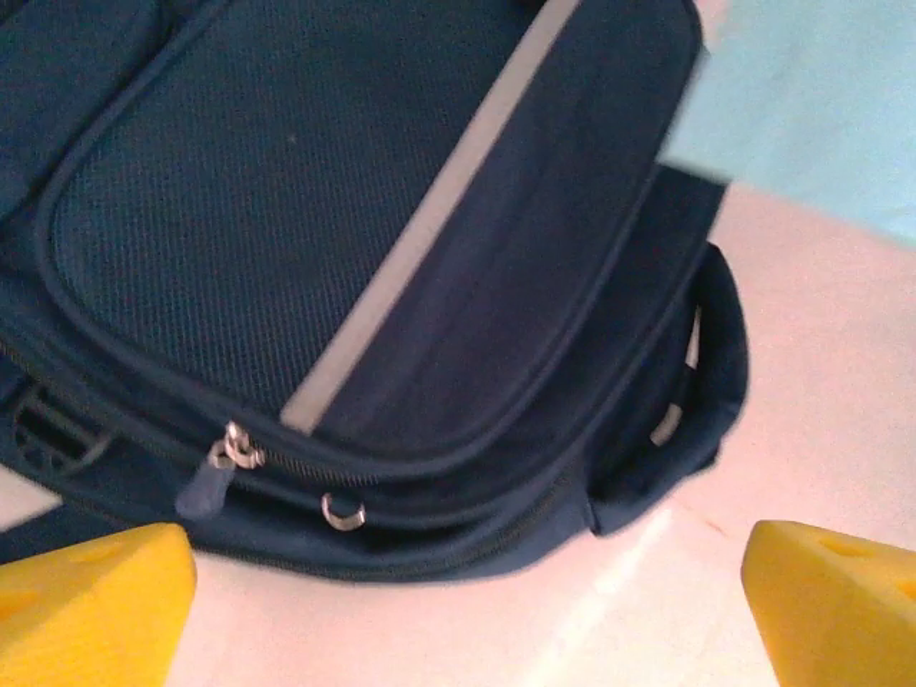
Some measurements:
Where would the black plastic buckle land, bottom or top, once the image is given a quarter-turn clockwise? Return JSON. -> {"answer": "top"}
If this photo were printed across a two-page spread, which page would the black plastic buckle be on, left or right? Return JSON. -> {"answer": "left"}
